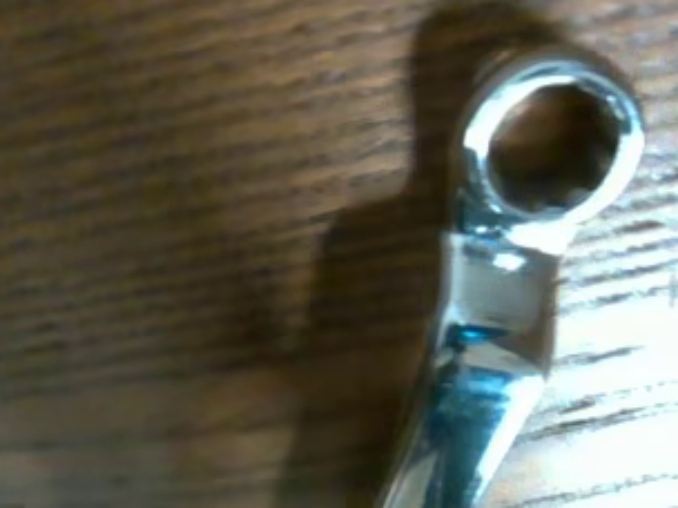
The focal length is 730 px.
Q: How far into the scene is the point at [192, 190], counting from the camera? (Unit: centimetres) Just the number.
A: 7.5
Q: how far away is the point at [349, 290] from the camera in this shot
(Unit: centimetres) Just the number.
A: 8.0
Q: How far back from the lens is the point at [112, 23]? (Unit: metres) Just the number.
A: 0.069
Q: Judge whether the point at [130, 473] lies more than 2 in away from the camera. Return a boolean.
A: True
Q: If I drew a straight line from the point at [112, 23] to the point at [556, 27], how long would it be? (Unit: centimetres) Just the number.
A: 4.2
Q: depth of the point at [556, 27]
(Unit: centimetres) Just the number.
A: 7.1
